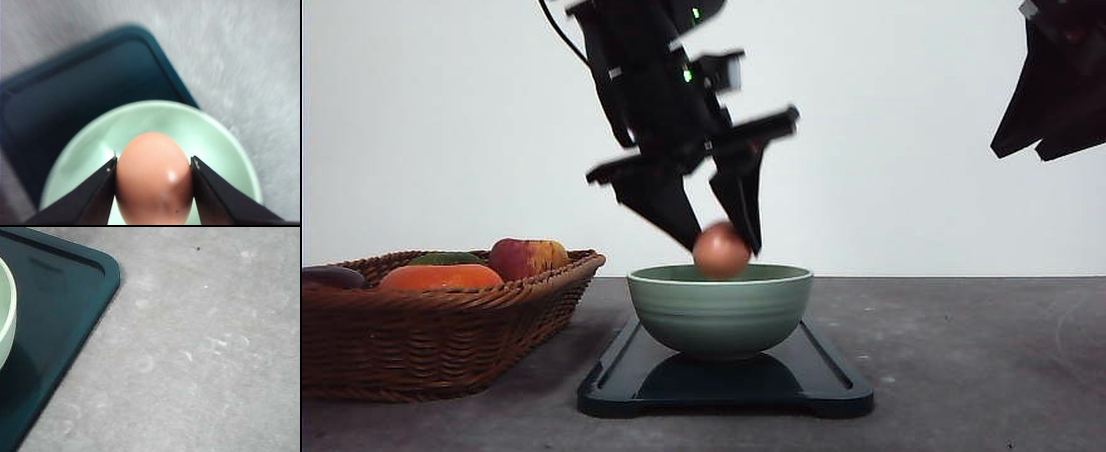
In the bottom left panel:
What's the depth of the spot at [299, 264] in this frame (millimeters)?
386 mm

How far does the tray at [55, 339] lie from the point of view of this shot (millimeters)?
321 mm

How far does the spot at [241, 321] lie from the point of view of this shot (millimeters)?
346 mm

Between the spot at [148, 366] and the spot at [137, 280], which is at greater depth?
the spot at [137, 280]

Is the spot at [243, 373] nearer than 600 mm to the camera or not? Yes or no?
yes

